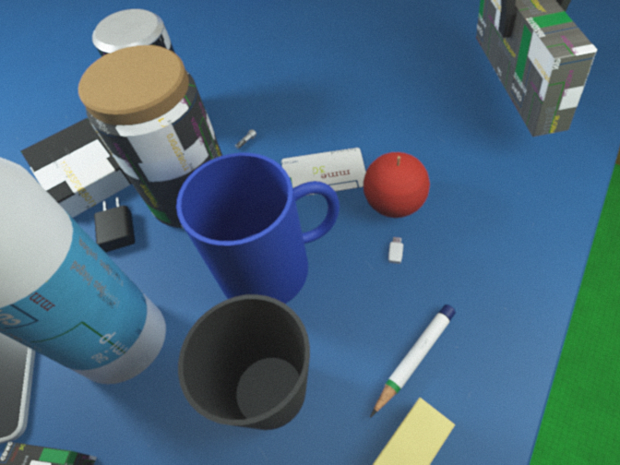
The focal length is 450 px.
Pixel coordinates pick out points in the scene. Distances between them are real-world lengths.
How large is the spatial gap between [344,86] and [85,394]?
1.373 ft

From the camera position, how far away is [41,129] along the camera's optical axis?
0.56m

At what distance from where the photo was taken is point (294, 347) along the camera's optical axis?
33.3cm

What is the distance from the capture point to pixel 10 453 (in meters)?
0.33

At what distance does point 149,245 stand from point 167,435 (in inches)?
6.98

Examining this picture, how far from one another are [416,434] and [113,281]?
235mm

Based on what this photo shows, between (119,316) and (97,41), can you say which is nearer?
(119,316)

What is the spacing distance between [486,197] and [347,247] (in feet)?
0.50

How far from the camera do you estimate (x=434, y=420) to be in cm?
31.8

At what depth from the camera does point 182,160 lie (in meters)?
0.38

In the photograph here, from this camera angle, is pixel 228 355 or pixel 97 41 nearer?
pixel 228 355

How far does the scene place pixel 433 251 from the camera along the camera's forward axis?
1.367 ft

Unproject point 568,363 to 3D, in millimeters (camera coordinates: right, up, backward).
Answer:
(742, -374, -1242)

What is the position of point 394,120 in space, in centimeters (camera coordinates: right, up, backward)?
(9.7, 12.9, -51.3)

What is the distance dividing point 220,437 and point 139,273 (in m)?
0.17

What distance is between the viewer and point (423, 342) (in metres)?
0.36

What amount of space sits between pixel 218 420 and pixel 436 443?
153 millimetres

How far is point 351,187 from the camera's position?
0.47m

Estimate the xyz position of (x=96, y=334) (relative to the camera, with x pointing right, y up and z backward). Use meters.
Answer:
(-0.143, -0.068, -0.316)

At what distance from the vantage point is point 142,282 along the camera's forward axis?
0.43 meters
